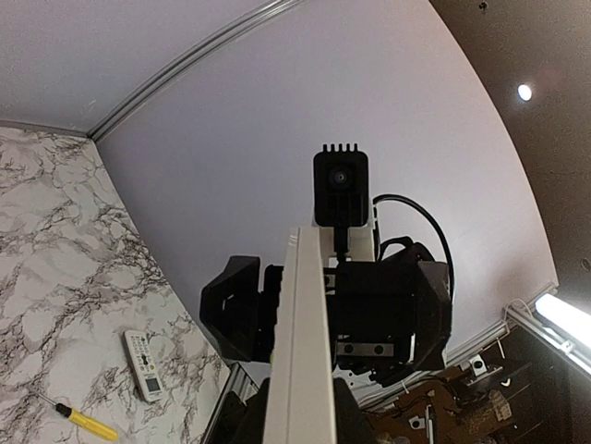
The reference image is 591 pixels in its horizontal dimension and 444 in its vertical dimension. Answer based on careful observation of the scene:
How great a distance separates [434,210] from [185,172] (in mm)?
609

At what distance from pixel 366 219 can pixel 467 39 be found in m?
2.36

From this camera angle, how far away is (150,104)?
2.278 feet

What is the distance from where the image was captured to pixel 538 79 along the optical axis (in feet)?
4.67

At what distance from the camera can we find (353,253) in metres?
0.22

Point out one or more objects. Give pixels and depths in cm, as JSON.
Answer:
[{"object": "screwdriver", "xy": [81, 420], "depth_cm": 28.7}, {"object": "remote", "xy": [143, 363], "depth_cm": 45.5}]

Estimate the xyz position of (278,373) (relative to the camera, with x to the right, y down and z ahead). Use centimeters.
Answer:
(-0.6, 3.5, 7.1)

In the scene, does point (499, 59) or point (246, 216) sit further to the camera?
point (499, 59)

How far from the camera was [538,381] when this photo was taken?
8.016ft

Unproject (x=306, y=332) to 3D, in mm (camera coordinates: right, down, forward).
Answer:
(1, 29, 85)

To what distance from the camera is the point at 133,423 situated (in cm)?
37.6

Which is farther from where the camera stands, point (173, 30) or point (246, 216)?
point (246, 216)

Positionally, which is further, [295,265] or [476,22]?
[476,22]

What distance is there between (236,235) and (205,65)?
0.43 m

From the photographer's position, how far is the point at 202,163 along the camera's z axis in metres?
0.71

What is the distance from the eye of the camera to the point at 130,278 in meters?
0.58

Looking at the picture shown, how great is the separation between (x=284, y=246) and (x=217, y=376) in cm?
35.4

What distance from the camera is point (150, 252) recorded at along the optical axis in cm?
74.1
